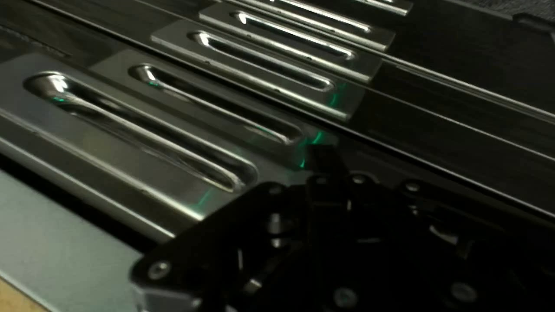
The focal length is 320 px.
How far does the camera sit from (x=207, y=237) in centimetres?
9.3

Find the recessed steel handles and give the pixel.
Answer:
(143, 130)

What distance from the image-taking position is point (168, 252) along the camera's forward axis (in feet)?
0.286

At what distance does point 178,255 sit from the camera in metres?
0.086

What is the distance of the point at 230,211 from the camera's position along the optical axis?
10.4 cm

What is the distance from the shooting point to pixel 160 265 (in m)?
0.083

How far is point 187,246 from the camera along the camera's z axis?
89 mm

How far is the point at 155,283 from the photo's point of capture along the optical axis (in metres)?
0.077

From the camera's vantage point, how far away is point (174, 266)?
0.082 meters
